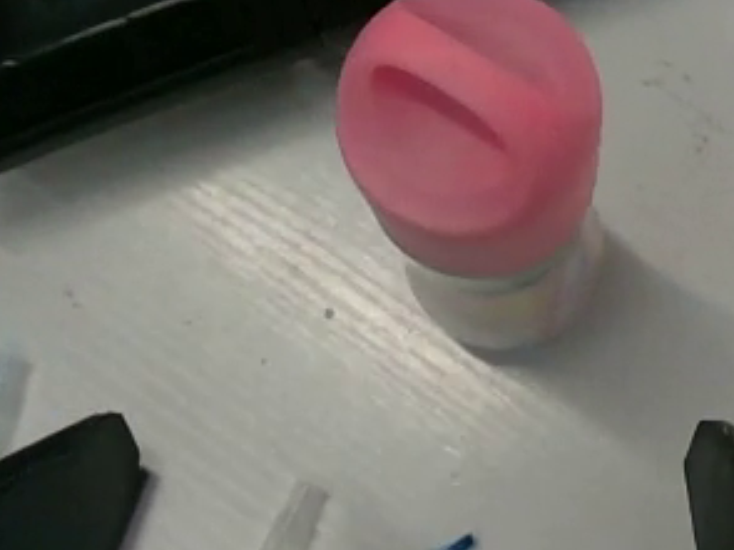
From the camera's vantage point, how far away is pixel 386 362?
268mm

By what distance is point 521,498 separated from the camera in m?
0.254

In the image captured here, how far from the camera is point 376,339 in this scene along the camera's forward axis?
0.270 metres

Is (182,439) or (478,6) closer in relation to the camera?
(478,6)

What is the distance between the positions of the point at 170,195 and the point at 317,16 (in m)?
0.072

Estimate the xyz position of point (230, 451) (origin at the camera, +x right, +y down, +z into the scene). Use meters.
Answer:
(-0.038, 0.049, 0.272)

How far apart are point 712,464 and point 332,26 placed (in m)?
0.166

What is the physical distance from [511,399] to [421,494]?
0.035 m

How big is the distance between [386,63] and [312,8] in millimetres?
115

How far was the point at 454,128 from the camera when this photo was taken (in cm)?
14.2

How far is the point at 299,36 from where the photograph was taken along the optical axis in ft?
0.848

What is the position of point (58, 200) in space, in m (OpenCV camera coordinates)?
(-0.091, -0.022, 0.298)

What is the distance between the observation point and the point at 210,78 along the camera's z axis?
263 millimetres

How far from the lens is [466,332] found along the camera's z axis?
248 millimetres

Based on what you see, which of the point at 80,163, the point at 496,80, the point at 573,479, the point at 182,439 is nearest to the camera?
the point at 496,80

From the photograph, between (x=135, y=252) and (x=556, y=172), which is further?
(x=135, y=252)

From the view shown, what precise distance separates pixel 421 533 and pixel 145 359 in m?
0.093

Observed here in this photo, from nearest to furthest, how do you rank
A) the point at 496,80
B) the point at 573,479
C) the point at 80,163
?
the point at 496,80 → the point at 573,479 → the point at 80,163

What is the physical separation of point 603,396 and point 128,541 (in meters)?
0.137

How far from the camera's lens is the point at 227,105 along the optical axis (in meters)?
0.293

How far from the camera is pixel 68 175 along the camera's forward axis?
299 mm

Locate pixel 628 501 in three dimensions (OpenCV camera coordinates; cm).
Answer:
(6.8, 5.9, 24.8)
